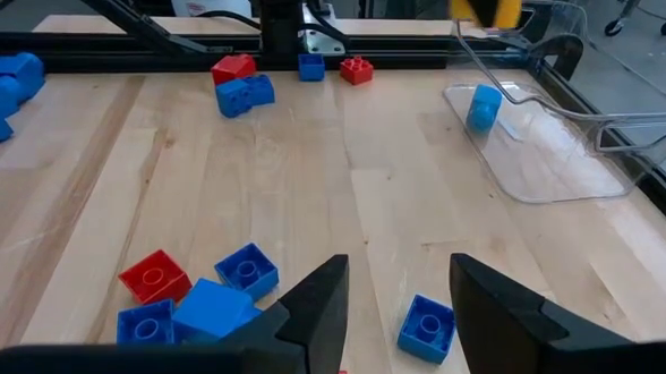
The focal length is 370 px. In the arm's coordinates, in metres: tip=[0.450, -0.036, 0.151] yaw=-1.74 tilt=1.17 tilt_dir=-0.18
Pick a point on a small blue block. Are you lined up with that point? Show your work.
Small blue block: at (427, 329)
Going straight down, the gripper lands: below the image
Offset right in the image ~ 0.037 m
Offset up in the image ~ 0.055 m
Image right, in the arm's axes = (cos(yaw), sin(yaw)) = (cos(-1.74), sin(-1.74)) = (-0.168, -0.986)
Image up, in the arm's axes = (-sin(yaw), cos(yaw)) = (0.986, -0.168)
Move = offset right * image right + offset up * image up = 0.037 * (-0.168, -0.986) + 0.055 * (0.986, -0.168) = (0.048, -0.046) m
New position = tip + move = (0.450, -0.036) + (0.048, -0.046) = (0.498, -0.082) m
Distance to move = sqrt(0.048**2 + (-0.046)**2) = 0.066 m
Lined up (within 0.02 m)? 0.066 >= 0.02, so no
